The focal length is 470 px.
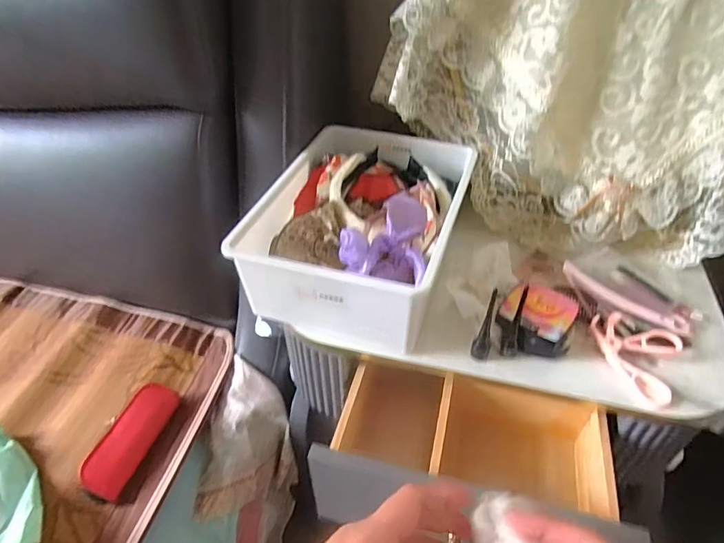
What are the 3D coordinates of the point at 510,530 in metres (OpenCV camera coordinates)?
(0.092, 0.160, 0.288)

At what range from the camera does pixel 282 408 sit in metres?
0.652

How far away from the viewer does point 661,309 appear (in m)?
0.513

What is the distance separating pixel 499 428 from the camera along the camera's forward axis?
1.762 ft

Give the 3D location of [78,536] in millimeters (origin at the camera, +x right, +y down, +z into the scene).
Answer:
(-314, 293, 517)

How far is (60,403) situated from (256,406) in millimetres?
266

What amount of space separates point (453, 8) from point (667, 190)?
325 millimetres

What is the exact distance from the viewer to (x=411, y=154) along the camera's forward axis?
0.620 meters

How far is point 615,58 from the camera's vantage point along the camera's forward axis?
516 mm

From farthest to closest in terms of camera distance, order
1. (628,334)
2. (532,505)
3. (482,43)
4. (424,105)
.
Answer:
(424,105), (482,43), (628,334), (532,505)

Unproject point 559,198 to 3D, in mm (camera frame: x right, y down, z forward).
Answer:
(249, -92, 587)

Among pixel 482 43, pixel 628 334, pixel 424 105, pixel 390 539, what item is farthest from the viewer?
pixel 424 105

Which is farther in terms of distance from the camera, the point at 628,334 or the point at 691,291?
the point at 691,291

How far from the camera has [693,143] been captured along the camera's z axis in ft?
1.711

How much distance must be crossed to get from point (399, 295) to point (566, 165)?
0.984ft

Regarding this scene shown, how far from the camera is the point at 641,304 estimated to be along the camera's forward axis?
20.47 inches

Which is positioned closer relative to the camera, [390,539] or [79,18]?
[390,539]

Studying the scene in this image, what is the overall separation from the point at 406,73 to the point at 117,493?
23.34 inches

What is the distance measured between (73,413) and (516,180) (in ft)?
2.120

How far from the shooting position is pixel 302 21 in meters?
0.542

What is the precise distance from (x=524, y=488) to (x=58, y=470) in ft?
1.783

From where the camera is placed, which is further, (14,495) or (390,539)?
(14,495)

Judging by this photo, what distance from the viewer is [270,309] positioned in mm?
497
